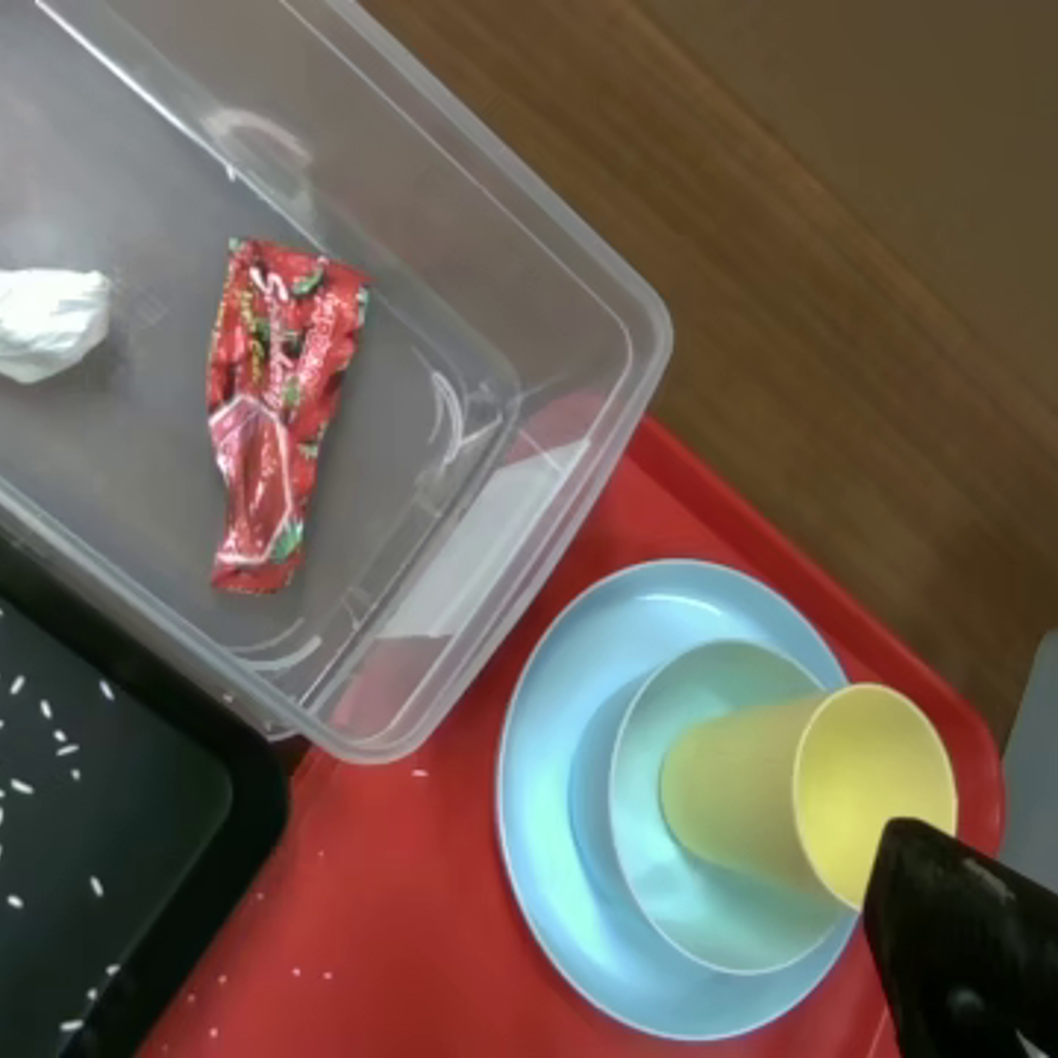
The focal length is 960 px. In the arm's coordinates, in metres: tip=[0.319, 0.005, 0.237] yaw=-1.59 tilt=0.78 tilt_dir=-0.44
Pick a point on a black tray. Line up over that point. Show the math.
Black tray: pixel (166, 821)
Spot straight below the gripper: (132, 794)
Gap right in the image ≈ 0.012 m
Gap up in the image ≈ -0.009 m
Image right, in the arm's axes = (cos(yaw), sin(yaw)) = (cos(-1.59), sin(-1.59)) = (-0.019, -1.000)
Image up, in the arm's axes = (-sin(yaw), cos(yaw)) = (1.000, -0.019)
Move = gap right * image right + gap up * image up = 0.012 * (-0.019, -1.000) + (-0.009) * (1.000, -0.019) = (-0.009, -0.012) m
Target = tip + move = (0.319, 0.005) + (-0.009, -0.012) = (0.310, -0.007) m
Length of the move = sqrt((-0.009)^2 + (-0.012)^2) = 0.015 m
Lined up already (within 0.02 m)? 0.015 < 0.02, so yes
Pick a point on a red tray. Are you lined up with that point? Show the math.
Red tray: pixel (374, 959)
Spot straight below the gripper: (132, 794)
Gap right in the image ≈ 0.087 m
Gap up in the image ≈ -0.056 m
Image right, in the arm's axes = (cos(yaw), sin(yaw)) = (cos(-1.59), sin(-1.59)) = (-0.019, -1.000)
Image up, in the arm's axes = (-sin(yaw), cos(yaw)) = (1.000, -0.019)
Move = gap right * image right + gap up * image up = 0.087 * (-0.019, -1.000) + (-0.056) * (1.000, -0.019) = (-0.058, -0.086) m
Target = tip + move = (0.319, 0.005) + (-0.058, -0.086) = (0.261, -0.081) m
Length of the move = sqrt((-0.058)^2 + (-0.086)^2) = 0.104 m
Lined up (within 0.02 m)? 0.104 >= 0.02, so no
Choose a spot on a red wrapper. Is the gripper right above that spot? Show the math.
Red wrapper: pixel (289, 312)
Spot straight below the gripper: (132, 794)
Gap right in the image ≈ 0.044 m
Gap up in the image ≈ 0.176 m
Image right, in the arm's axes = (cos(yaw), sin(yaw)) = (cos(-1.59), sin(-1.59)) = (-0.019, -1.000)
Image up, in the arm's axes = (-sin(yaw), cos(yaw)) = (1.000, -0.019)
Move = gap right * image right + gap up * image up = 0.044 * (-0.019, -1.000) + 0.176 * (1.000, -0.019) = (0.175, -0.047) m
Target = tip + move = (0.319, 0.005) + (0.175, -0.047) = (0.494, -0.042) m
Length of the move = sqrt(0.175^2 + (-0.047)^2) = 0.181 m
Lined up (within 0.02 m)? 0.181 >= 0.02, so no
